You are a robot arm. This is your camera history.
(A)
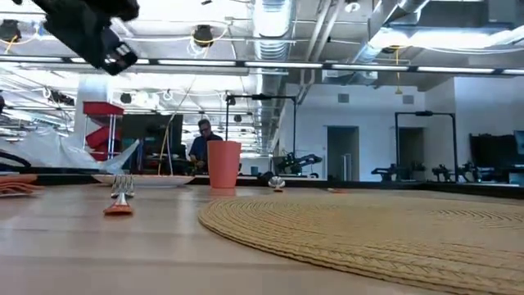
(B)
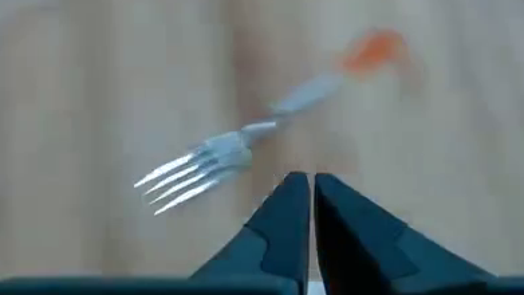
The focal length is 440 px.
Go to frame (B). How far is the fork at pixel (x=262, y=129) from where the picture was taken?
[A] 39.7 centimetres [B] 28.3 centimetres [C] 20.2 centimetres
B
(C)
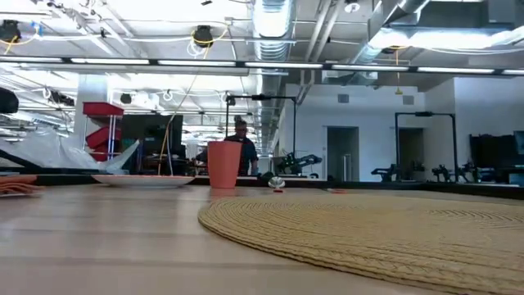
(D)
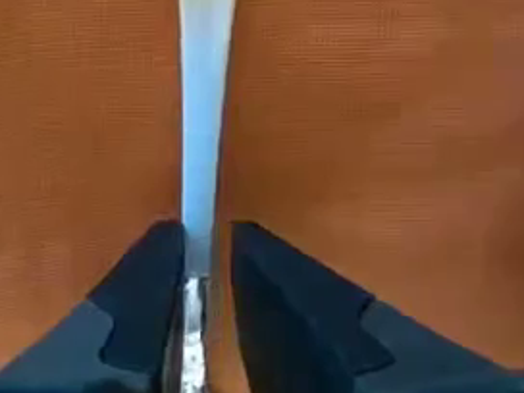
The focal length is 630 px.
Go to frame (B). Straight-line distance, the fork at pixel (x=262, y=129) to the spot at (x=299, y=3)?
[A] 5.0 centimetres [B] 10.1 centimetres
B
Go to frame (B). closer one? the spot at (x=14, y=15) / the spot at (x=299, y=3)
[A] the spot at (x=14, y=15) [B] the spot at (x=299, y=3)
A
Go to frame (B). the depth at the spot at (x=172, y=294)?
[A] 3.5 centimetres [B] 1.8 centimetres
A
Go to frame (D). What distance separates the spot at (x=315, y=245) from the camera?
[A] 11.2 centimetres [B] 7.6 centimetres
A
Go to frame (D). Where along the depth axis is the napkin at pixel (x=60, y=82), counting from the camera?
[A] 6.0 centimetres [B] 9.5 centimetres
B
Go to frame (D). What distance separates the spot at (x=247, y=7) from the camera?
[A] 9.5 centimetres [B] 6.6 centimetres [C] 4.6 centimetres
A
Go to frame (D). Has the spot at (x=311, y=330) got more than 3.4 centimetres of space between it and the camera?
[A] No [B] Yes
B
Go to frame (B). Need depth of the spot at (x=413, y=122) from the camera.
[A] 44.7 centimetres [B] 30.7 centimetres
B
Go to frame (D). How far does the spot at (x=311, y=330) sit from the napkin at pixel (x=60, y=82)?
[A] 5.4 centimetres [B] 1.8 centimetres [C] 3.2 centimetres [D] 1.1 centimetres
A
